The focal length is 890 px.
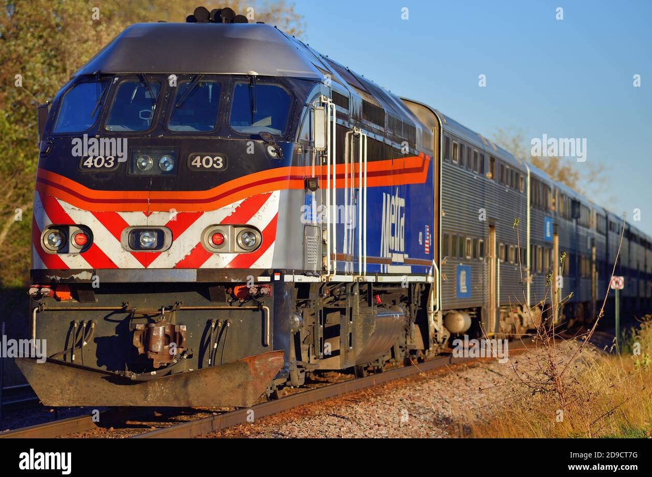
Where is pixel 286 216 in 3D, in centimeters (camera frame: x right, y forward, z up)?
(-41, 917, 23)

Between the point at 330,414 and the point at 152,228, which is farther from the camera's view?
the point at 330,414

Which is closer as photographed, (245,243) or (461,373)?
(245,243)

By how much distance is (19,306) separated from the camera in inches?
893

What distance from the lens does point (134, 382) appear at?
8.88m

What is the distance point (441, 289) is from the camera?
54.1ft

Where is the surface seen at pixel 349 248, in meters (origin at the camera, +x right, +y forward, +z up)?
(0.29, 11.19, -0.13)

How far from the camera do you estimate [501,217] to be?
70.9ft

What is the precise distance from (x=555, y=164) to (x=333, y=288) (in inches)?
2493

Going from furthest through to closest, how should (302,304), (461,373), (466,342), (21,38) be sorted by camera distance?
1. (21,38)
2. (466,342)
3. (461,373)
4. (302,304)

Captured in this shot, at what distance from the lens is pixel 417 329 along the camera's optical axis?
16088 mm

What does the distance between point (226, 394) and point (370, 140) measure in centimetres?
460

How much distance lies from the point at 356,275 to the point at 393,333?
223 centimetres

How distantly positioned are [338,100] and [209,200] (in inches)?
105

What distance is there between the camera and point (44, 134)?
963 centimetres

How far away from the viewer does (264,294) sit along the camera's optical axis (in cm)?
887

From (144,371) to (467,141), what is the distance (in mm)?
11504

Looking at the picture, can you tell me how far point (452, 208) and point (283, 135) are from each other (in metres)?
8.57

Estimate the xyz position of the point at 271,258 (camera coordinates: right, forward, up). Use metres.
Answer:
(-0.55, 8.92, -0.20)

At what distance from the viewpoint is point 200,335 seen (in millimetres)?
8987

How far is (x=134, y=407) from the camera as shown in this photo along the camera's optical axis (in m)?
10.7
